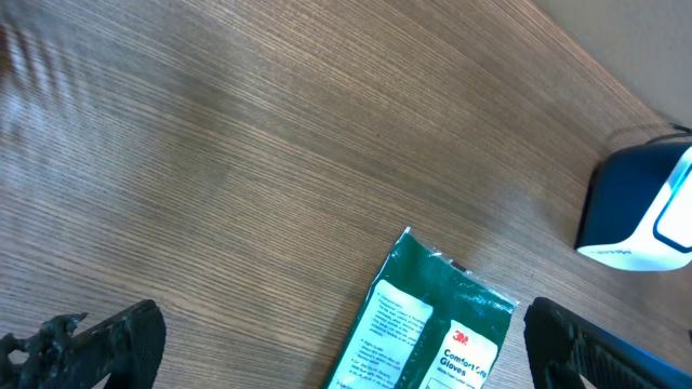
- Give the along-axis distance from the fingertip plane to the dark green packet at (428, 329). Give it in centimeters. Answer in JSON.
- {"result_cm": 12.9}
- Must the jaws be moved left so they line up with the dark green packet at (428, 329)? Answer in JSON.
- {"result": false}
